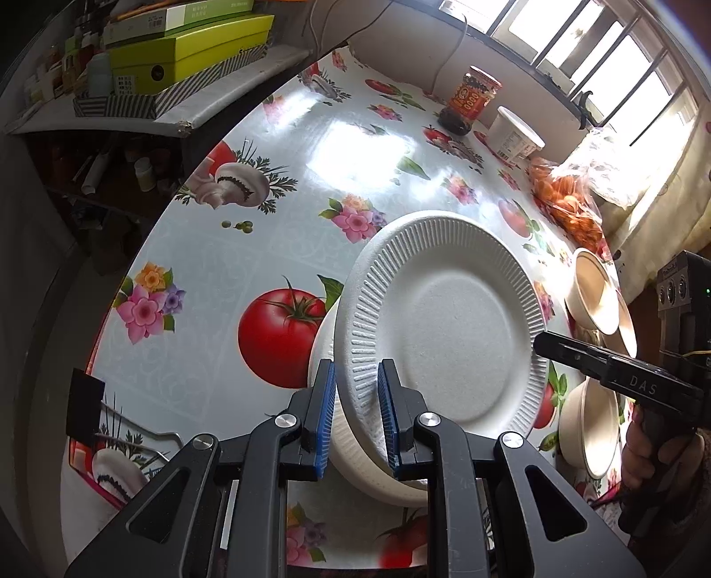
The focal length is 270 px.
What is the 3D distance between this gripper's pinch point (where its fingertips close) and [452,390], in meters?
0.060

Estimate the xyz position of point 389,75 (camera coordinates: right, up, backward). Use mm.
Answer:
(87, 532, -486)

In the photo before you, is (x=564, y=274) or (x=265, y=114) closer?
(x=265, y=114)

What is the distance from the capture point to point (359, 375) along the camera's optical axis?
0.118m

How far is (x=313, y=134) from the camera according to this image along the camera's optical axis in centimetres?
26.8

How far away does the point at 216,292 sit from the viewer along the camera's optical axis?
16.7 cm

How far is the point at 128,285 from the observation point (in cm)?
14.1

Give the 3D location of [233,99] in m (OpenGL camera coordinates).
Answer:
(-0.175, 0.291, -0.291)

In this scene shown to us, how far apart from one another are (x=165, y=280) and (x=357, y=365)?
144mm

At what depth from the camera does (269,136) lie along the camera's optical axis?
0.794ft

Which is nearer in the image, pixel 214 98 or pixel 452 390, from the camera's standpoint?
pixel 452 390

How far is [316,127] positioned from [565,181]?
47.7 cm

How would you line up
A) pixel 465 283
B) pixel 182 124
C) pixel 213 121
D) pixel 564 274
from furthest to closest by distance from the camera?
pixel 564 274
pixel 213 121
pixel 182 124
pixel 465 283

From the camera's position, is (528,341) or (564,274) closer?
(528,341)

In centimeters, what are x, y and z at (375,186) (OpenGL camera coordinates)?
(2.2, 11.3, -25.9)

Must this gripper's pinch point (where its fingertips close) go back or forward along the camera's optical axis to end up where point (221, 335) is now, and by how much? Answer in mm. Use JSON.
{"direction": "forward", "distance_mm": 27}

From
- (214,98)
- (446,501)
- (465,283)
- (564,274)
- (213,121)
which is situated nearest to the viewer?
(446,501)

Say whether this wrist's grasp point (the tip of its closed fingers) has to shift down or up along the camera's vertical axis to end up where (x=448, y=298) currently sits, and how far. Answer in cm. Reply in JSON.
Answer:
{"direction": "up", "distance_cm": 3.5}

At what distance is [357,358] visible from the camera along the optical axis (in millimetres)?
120

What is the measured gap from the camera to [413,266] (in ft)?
0.494

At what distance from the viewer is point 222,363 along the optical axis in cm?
15.1

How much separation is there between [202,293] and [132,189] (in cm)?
56.3

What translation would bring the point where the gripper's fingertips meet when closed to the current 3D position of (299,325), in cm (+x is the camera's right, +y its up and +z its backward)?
(-3.5, 1.7, -4.7)

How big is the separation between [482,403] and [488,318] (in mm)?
57

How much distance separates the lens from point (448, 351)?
0.149 metres

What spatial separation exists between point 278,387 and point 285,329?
3.8 centimetres

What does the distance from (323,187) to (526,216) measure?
330 mm
